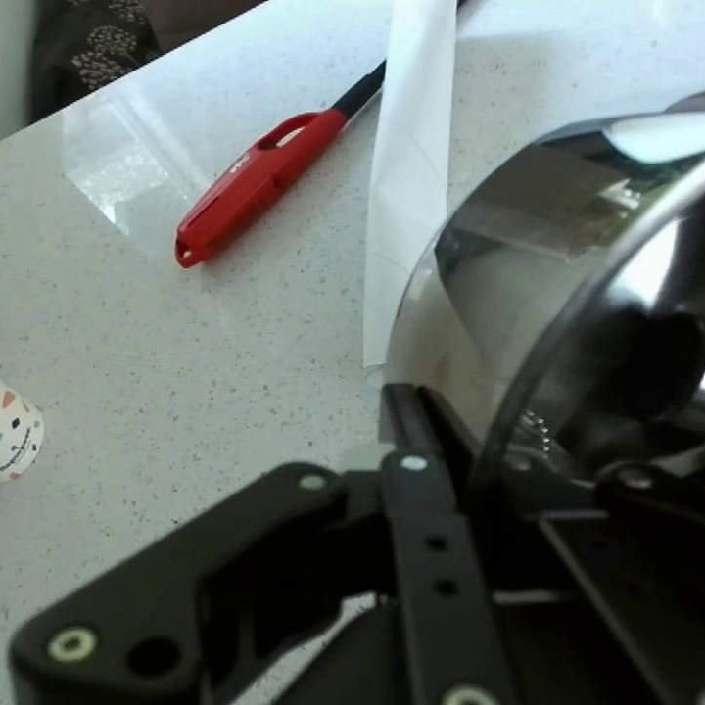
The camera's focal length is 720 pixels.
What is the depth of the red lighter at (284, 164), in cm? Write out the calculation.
Real size ≈ 4.2 cm
Edges: (259, 139), (299, 179)
Apparent size = sqrt((299 - 259)^2 + (179 - 139)^2) = 57 px
Depth = focal length * real size / apparent size = 720 * 4.2 / 57 = 53.1 cm
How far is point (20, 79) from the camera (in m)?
1.018
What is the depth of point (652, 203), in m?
0.112
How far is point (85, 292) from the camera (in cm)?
55.6
